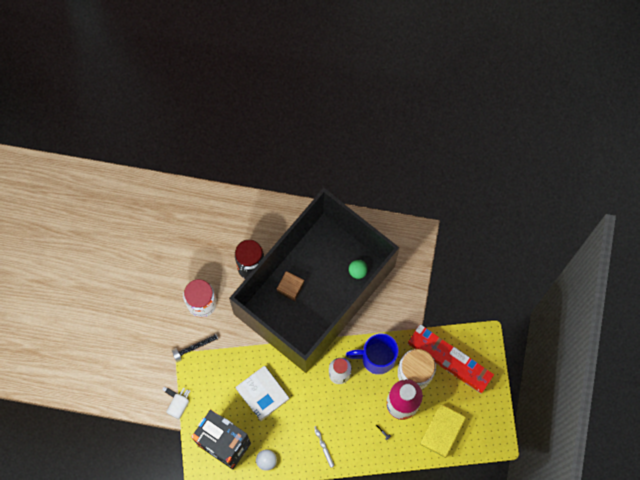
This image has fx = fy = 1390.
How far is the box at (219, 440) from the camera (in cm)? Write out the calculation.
Actual size ≈ 6.9 cm
Opposite edges: (211, 454), (231, 424)
Size in the image = √((231 - 211)² + (454 - 424)²) = 36 px
Distance from the camera = focal length × actual size / size in the image = 1390 × 6.9 / 36 = 266.4 cm
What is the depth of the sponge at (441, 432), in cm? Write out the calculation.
Actual size ≈ 9.3 cm
Opposite edges: (433, 450), (453, 410)
Size in the image = √((453 - 433)² + (450 - 410)²) = 45 px
Distance from the camera = focal length × actual size / size in the image = 1390 × 9.3 / 45 = 287.3 cm
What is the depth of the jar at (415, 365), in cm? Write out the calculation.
Actual size ≈ 7.1 cm
Opposite edges: (401, 360), (433, 373)
Size in the image = √((433 - 401)² + (373 - 360)²) = 35 px
Distance from the camera = focal length × actual size / size in the image = 1390 × 7.1 / 35 = 282.0 cm
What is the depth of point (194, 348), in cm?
291.3
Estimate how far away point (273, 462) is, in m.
2.840
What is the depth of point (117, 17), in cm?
395.5
